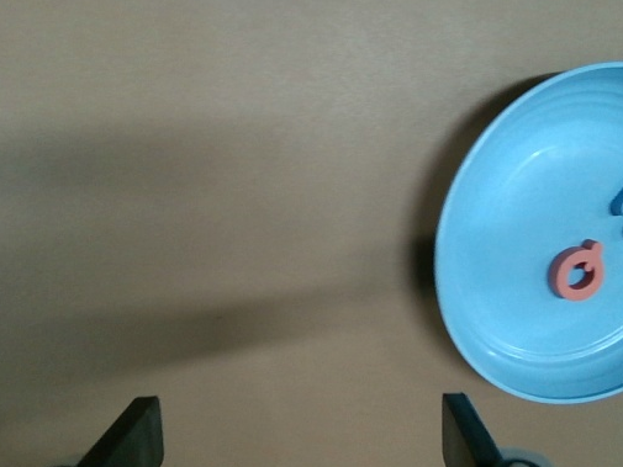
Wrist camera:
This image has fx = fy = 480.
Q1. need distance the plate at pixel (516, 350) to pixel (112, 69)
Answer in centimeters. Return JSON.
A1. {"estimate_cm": 27.4}

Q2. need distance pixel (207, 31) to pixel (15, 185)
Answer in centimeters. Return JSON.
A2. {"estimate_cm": 11.8}

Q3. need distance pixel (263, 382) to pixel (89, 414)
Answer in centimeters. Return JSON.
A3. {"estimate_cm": 9.5}

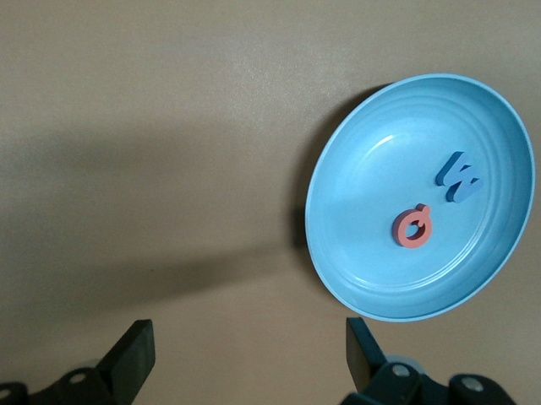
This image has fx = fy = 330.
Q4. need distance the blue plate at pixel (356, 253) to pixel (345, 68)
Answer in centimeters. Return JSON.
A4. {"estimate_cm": 14.6}

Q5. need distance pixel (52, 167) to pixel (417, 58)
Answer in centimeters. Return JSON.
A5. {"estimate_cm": 27.4}

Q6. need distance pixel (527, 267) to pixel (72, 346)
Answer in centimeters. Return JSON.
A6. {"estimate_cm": 41.5}

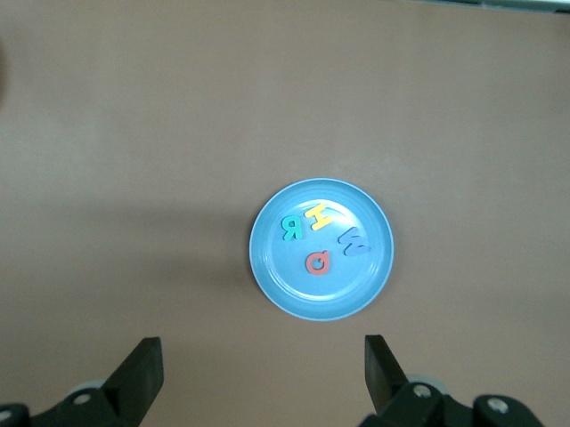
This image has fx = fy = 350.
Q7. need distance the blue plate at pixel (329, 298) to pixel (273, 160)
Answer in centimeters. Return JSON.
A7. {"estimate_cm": 21.4}

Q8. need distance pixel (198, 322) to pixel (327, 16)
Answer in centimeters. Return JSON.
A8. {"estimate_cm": 48.1}

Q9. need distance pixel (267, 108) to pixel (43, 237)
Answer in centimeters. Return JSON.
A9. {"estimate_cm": 38.3}

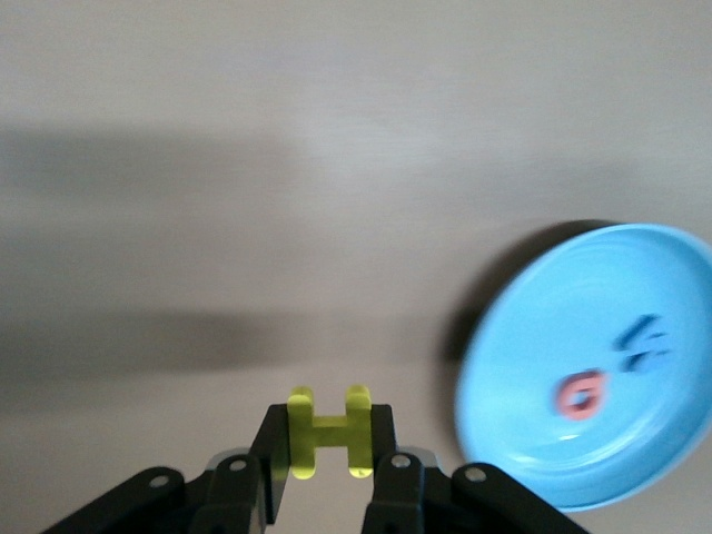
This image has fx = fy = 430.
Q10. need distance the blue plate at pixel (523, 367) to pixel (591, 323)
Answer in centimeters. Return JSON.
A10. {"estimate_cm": 5.5}

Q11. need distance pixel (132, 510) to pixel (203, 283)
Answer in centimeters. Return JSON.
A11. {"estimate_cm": 14.3}

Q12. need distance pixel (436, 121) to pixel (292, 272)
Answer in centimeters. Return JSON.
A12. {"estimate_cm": 11.4}

